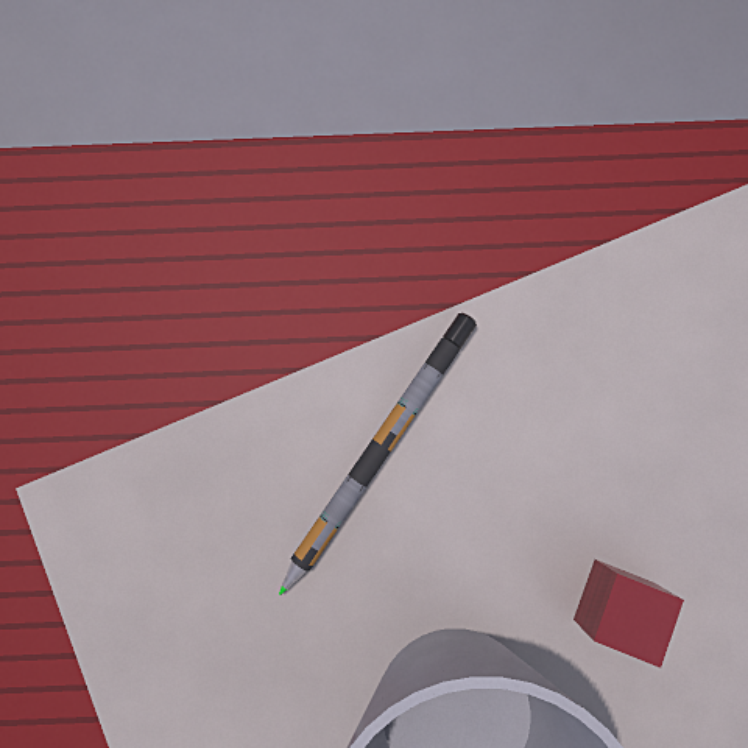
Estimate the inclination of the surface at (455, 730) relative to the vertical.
Approximately 90°
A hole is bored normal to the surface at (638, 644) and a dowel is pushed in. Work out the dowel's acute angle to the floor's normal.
Approximately 0°
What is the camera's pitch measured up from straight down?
Approximately 6°
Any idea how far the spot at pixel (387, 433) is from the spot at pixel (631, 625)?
Approximately 114 millimetres
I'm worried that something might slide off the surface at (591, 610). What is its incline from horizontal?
Approximately 90°
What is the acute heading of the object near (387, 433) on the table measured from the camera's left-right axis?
Approximately 55°
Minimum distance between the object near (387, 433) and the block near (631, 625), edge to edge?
Approximately 93 millimetres
